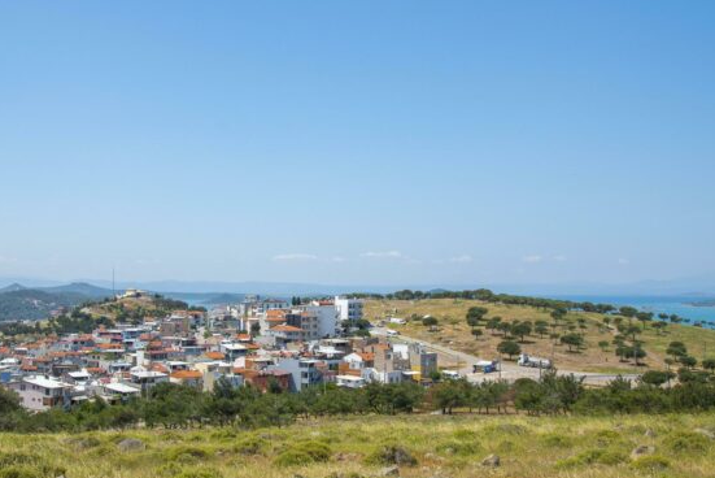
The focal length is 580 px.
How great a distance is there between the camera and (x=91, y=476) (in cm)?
1167

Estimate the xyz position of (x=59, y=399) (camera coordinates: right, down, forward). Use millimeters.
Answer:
(-38209, 20745, 68029)

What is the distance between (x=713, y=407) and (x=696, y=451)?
2624 centimetres

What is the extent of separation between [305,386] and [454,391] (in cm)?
3010

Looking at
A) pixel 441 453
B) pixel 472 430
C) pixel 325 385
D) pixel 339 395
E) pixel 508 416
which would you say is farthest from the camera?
pixel 325 385

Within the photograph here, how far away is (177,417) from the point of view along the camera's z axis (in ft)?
122

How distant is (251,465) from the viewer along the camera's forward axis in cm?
1357

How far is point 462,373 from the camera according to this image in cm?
7920

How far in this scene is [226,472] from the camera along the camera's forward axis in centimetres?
1224

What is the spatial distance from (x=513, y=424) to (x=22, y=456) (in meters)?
19.0

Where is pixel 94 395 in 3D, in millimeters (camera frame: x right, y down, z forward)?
(-32920, 19755, 66893)

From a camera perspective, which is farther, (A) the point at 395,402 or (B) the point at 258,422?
(A) the point at 395,402

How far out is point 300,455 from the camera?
564 inches

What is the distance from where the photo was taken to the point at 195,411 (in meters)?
37.8

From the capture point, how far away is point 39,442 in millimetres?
18757

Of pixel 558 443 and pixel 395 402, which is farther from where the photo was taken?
pixel 395 402

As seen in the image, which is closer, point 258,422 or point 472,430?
point 472,430

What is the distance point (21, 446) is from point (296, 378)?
6123cm

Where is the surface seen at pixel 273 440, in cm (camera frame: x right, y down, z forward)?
(-292, 688, 1871)

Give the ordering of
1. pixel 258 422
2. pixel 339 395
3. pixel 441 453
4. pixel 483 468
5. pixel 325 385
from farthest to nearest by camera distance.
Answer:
pixel 325 385 > pixel 339 395 > pixel 258 422 > pixel 441 453 > pixel 483 468

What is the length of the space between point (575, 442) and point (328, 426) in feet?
37.0

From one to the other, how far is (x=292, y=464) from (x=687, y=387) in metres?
36.5

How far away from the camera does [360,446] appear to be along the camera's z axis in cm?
1741
